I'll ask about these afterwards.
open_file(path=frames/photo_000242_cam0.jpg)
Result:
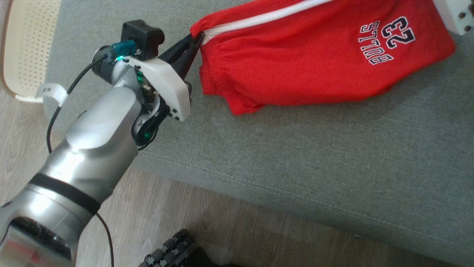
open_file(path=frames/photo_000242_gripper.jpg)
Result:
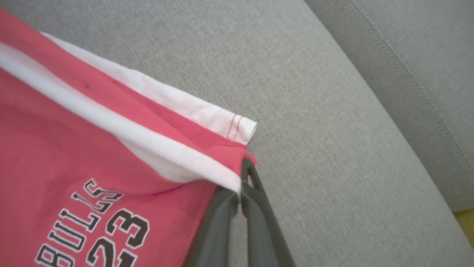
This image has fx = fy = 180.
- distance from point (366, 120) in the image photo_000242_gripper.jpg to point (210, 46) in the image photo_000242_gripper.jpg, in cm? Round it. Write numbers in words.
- sixteen centimetres
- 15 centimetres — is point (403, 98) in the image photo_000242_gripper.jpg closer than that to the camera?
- no
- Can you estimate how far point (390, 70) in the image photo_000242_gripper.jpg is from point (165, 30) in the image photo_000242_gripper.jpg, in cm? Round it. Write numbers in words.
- thirty-one centimetres
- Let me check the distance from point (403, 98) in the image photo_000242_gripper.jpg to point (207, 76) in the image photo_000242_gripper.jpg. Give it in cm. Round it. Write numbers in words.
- thirty-one centimetres
